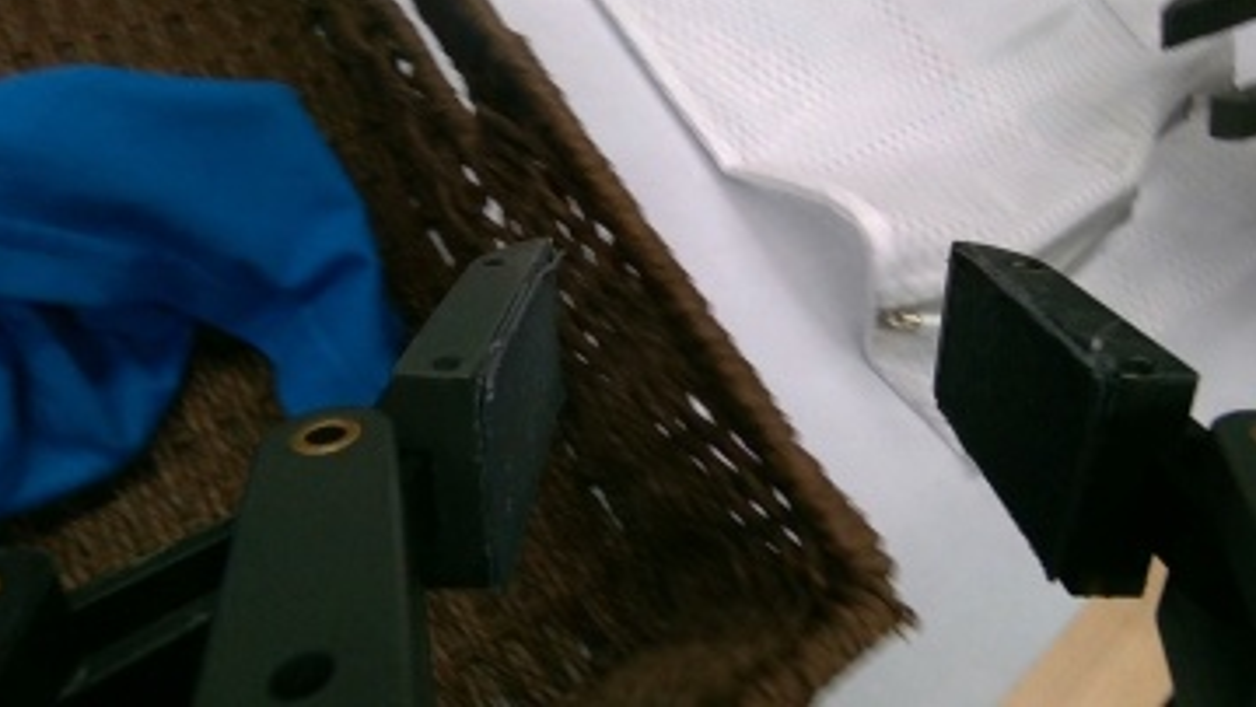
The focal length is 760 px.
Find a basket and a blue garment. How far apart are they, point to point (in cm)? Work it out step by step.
Basket: at (697, 593), depth ≈ 21.6 cm
Blue garment: at (148, 208), depth ≈ 19.0 cm
Offset across the image ≈ 17.5 cm
Depth offset = 21.6 - 19.0 = 2.6 cm
Distance = √(offset across the image² + depth offset²) = √(17.5² + 2.6²) = 17.7 cm
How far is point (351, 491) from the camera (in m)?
0.063
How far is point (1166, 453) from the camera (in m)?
0.071
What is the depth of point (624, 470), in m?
0.225
